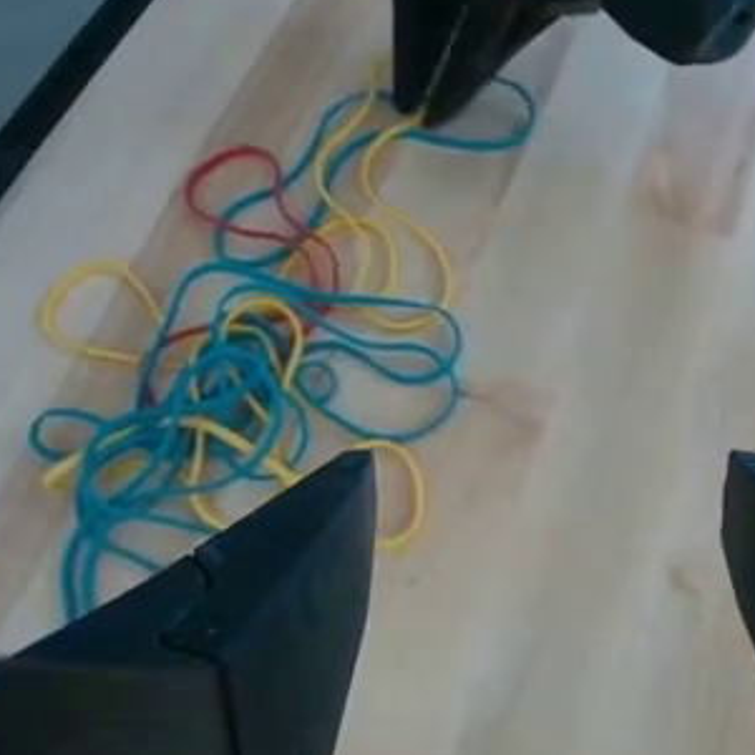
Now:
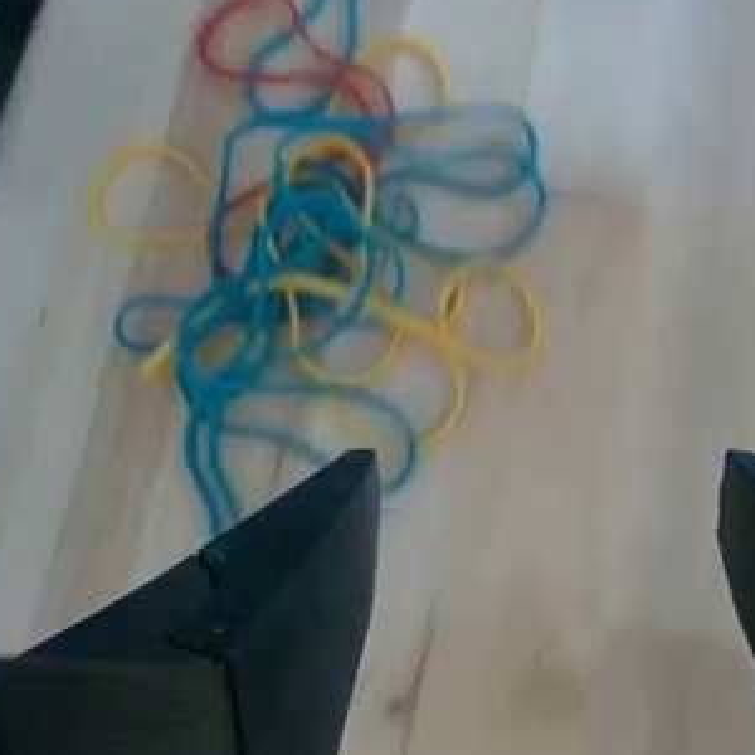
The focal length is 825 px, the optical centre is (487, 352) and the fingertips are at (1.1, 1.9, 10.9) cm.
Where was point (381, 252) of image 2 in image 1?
[291, 413]
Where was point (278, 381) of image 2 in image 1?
[166, 514]
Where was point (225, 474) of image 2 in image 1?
[94, 587]
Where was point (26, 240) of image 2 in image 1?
out of view
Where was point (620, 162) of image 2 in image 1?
[531, 375]
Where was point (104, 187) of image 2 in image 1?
[63, 295]
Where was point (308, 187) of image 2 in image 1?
[241, 338]
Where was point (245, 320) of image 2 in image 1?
[152, 450]
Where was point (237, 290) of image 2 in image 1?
[152, 420]
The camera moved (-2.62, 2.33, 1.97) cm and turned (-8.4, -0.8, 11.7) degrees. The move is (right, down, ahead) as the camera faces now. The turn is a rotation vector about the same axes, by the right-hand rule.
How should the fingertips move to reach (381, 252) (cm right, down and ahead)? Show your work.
Match in image 1: (291, 413)
Lens distortion: small
Without the rotation = (291, 413) rotated by (8.4, 0.8, -11.7) degrees = (308, 330)
Disparity in y = 330 - 252 = 78 px
Pixels from centre = 330 - 352 = -22 px
Depth = (focal length × move down - pixels from centre × move ahead) / disparity = (825 × 2.33 - (-22) × 1.97) / 78 = (1922.25 - (-43.34)) / 78 = 1965.59 / 78 = 25.2 cm
Right of the camera = (x - centre x) × depth / focal length = (381 - 487) × 25.2 / 825 = -3.2 cm
Down from the camera = (y - centre y) × depth / focal length = (252 - 352) × 25.2 / 825 = -3.1 cm
Offset = (right, down, depth) - fingertips = (-3.2, -3.1, 25.2) - (1.1, 1.9, 10.9) = (-4.3, -5.0, 14.3) cm
Between the fingers? no
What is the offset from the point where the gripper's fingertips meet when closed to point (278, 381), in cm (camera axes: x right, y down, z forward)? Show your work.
Match in image 1: (166, 514)
Lens distortion: small
Without the rotation = (166, 514) rotated by (8.4, 0.8, -11.7) degrees = (213, 450)
Disparity in y = 450 - 381 = 69 px
Pixels from centre = 450 - 352 = 98 px
Depth = (focal length × move down - pixels from centre × move ahead) / disparity = (825 × 2.33 - 98 × 1.97) / 69 = (1922.25 - 193.06) / 69 = 1729.19 / 69 = 25.1 cm
Right of the camera = (x - centre x) × depth / focal length = (278 - 487) × 25.1 / 825 = -6.4 cm
Down from the camera = (y - centre y) × depth / focal length = (381 - 352) × 25.1 / 825 = 0.9 cm
Offset = (right, down, depth) - fingertips = (-6.4, 0.9, 25.1) - (1.1, 1.9, 10.9) = (-7.5, -1.0, 14.2) cm
Between the fingers? no
